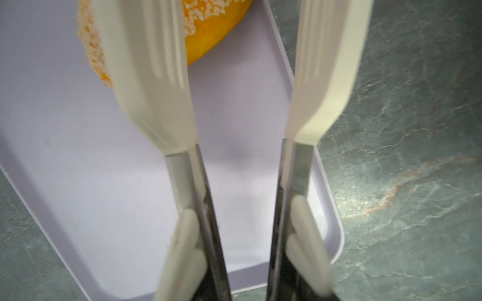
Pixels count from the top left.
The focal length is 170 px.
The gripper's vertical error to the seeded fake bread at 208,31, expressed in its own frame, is 100 millimetres up.
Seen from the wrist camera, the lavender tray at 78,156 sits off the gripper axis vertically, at 10 millimetres up.
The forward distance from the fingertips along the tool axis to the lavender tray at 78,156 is 80 millimetres.
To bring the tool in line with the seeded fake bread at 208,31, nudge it left.
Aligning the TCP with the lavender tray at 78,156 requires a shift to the left.
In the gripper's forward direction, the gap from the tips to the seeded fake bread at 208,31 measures 50 millimetres.
